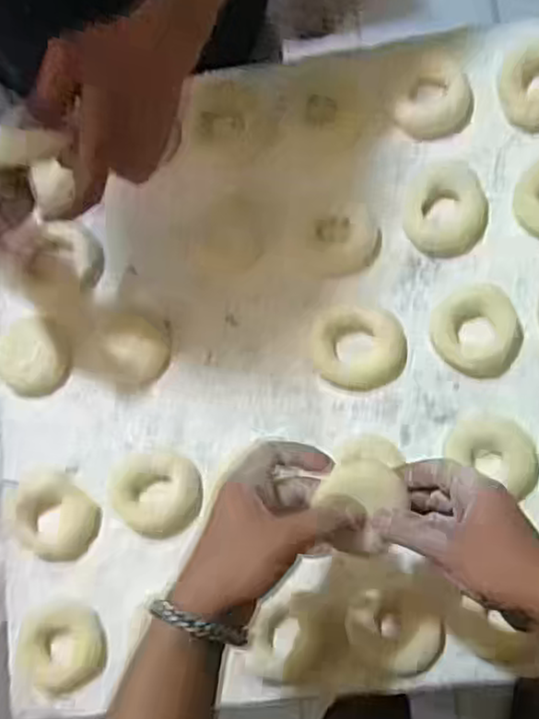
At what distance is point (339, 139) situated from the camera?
689mm

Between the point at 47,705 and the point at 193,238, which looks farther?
the point at 193,238

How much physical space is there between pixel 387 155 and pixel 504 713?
1044mm

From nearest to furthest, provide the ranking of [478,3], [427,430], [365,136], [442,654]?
[442,654] → [427,430] → [365,136] → [478,3]

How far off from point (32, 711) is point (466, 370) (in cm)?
47.2

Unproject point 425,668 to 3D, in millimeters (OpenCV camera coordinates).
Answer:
(125, 250, 544)

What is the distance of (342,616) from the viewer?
566 millimetres

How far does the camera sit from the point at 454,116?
26.50 inches

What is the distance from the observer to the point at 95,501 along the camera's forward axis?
0.66m

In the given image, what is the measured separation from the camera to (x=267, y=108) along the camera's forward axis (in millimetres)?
714

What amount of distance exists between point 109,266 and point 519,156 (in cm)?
38.4

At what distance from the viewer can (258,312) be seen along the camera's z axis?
67.2 cm

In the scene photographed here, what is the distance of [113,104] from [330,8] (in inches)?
52.41

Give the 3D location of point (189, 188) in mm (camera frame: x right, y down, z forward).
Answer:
(-70, -153, 717)

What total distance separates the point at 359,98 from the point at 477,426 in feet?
1.05

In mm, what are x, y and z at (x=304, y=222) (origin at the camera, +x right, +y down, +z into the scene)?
(34, -120, 679)

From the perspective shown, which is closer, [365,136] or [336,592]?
[336,592]

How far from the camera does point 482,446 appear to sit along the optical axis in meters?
0.58

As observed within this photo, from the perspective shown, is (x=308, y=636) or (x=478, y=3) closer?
(x=308, y=636)

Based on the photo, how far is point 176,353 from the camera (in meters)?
0.68

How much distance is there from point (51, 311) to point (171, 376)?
0.420ft

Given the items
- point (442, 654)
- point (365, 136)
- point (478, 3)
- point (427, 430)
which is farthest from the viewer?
point (478, 3)

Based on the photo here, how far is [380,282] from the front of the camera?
649 mm
